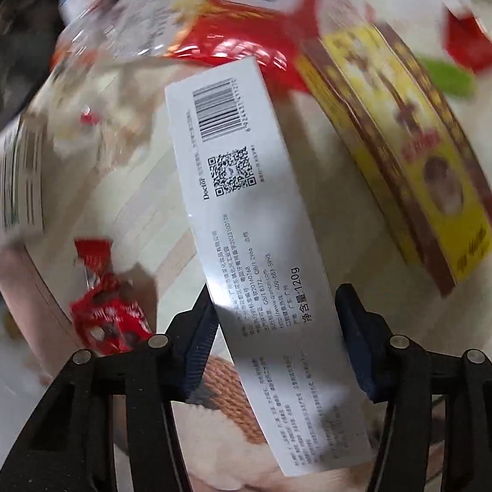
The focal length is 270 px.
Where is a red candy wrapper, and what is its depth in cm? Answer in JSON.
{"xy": [109, 308], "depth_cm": 14.5}
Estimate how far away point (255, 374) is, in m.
0.091
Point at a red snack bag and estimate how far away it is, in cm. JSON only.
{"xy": [253, 10], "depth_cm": 12.5}
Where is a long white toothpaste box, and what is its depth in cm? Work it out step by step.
Pixel: (245, 194)
Edge pixels: (209, 289), (320, 255)
Apparent size = √((320 − 209)² + (289 − 255)²) = 116 px
Actual size ≈ 4.2 cm
Depth = focal length × actual size ÷ apparent size = 270 × 4.2 ÷ 116 = 9.8 cm
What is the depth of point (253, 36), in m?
0.123
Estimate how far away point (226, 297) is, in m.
0.094
